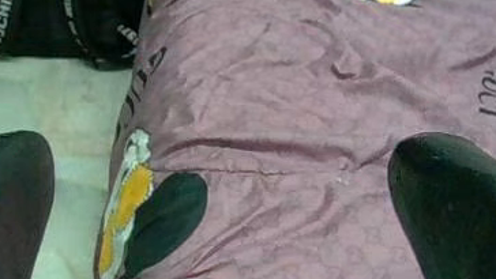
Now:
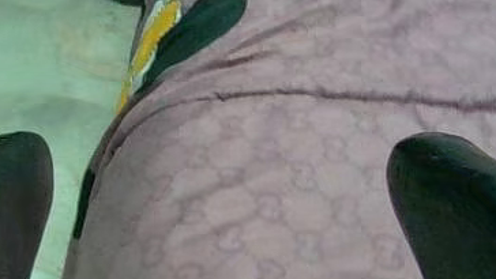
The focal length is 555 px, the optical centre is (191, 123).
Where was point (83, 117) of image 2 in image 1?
[68, 198]
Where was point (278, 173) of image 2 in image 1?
out of view
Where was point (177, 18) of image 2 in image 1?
[150, 191]
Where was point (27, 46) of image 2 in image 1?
[10, 124]
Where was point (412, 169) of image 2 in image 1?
on the gripper
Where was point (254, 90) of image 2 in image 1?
out of view
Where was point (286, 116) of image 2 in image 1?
out of view
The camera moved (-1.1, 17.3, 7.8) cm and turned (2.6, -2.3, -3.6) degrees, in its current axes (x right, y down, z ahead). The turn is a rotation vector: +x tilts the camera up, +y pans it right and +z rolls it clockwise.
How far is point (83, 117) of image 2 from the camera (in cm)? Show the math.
In image 1: (68, 198)
Lens distortion: small
With the camera's turn undone = (68, 198) rotated by (-2.6, 2.3, 3.6) degrees = (85, 216)
Shift in y = 216 - 117 = 99 px
Pixels from centre = 216 - 123 = 93 px
Depth = (focal length * move down - pixels from centre * move ahead) / shift = (555 * 17.3 - 93 * 7.8) / 99 = (9601.5 - 725.4) / 99 = 8876.1 / 99 = 89.7 cm
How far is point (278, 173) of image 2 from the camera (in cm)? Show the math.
In image 1: out of view, so can't triangulate
Estimated depth ≈ 26.2 cm
